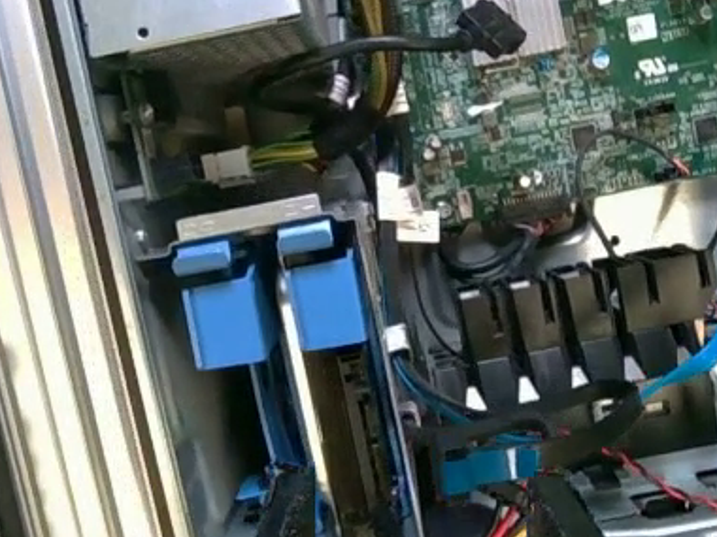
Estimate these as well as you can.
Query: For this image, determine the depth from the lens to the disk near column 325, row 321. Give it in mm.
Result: It's 230 mm away.
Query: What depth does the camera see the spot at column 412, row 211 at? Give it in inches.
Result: 11.7 in, roughly.
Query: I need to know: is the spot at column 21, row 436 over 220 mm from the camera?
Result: yes
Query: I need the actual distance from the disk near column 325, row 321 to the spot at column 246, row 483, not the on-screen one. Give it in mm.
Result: I'd say 88 mm.
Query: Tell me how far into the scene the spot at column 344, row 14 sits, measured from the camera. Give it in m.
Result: It's 0.353 m away.
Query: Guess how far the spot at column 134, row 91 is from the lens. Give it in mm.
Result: 239 mm from the camera.
